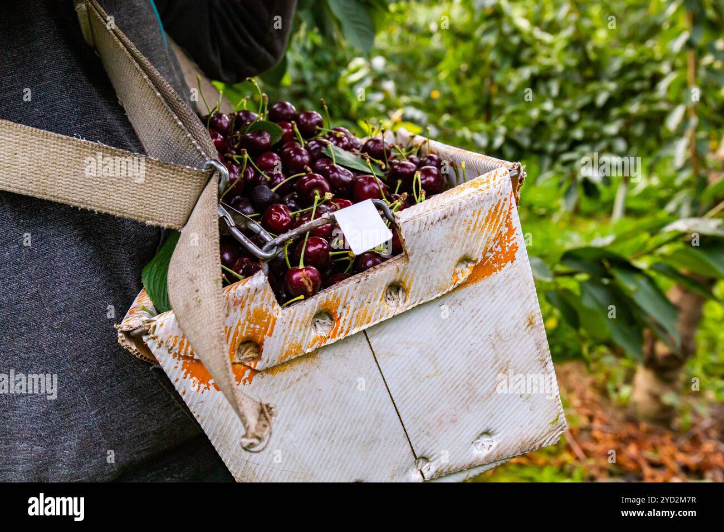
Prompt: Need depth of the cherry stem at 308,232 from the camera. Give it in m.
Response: 0.722 m

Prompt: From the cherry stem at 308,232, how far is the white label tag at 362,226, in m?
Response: 0.048 m

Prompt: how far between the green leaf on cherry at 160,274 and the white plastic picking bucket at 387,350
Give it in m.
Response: 0.188 m

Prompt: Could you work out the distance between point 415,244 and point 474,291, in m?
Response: 0.064 m

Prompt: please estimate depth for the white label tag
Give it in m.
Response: 0.700 m

